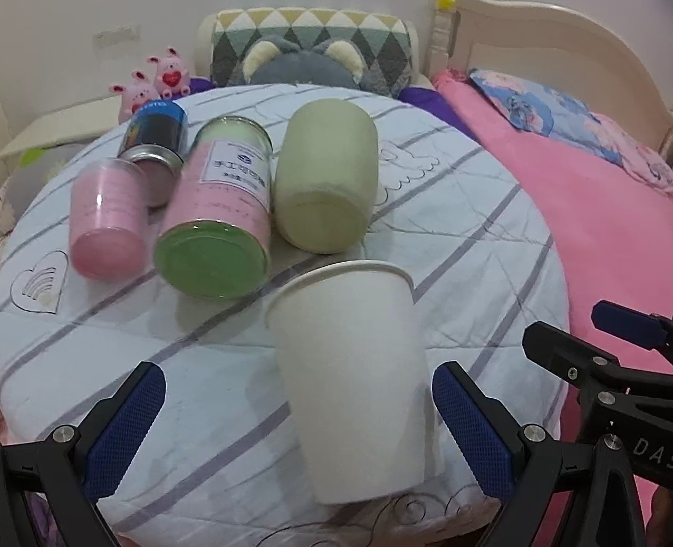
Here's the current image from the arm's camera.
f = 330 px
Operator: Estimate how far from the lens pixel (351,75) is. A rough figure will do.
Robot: 82cm.
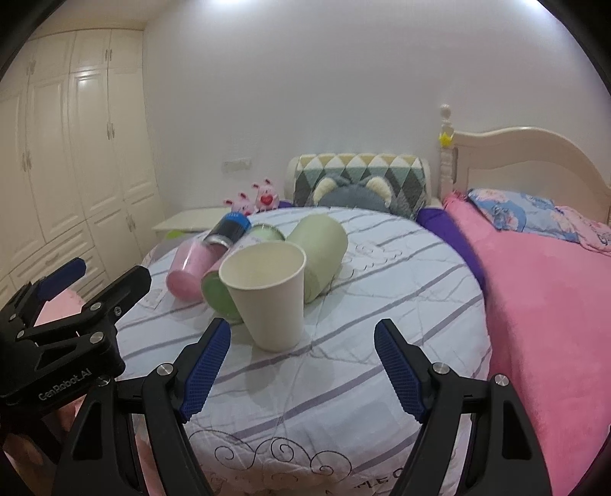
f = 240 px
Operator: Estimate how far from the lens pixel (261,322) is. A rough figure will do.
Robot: 19cm.
